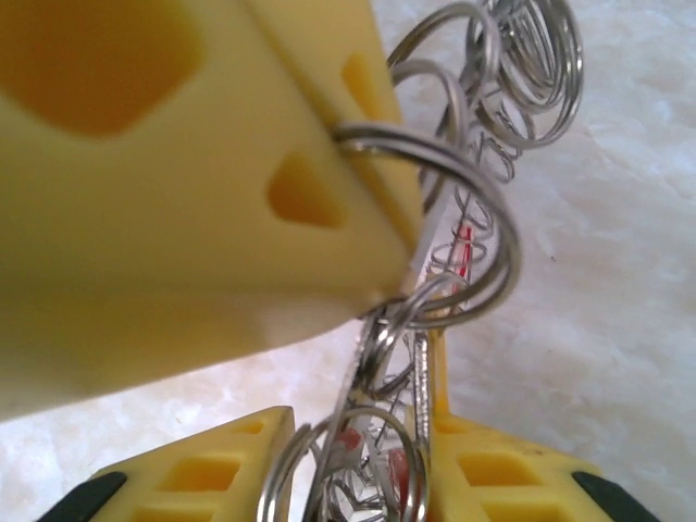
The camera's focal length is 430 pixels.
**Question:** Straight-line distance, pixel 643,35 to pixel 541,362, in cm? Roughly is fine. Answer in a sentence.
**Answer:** The estimated distance from pixel 541,362 to pixel 643,35 is 26 cm.

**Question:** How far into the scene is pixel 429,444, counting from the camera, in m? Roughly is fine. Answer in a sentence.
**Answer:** Measured from the camera, pixel 429,444 is 0.07 m away.

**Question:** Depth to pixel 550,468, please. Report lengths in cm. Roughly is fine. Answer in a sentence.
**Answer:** Measured from the camera, pixel 550,468 is 6 cm away.

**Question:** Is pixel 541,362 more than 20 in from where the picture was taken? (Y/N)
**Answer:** N

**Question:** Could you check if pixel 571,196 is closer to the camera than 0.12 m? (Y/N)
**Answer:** N

